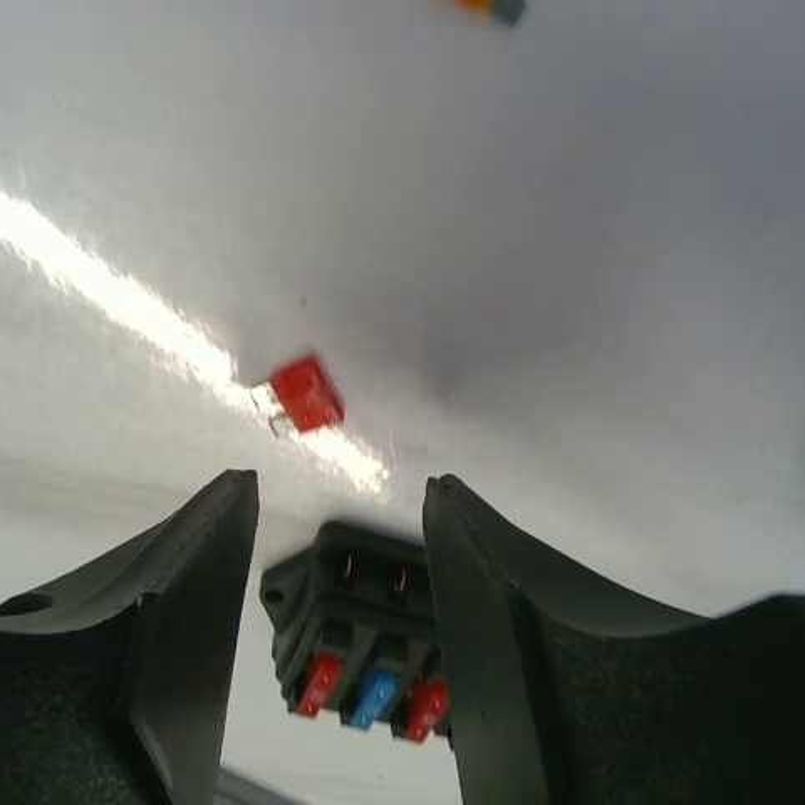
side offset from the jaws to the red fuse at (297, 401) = Left: 8 millimetres.
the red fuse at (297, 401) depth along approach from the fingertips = 25 millimetres.
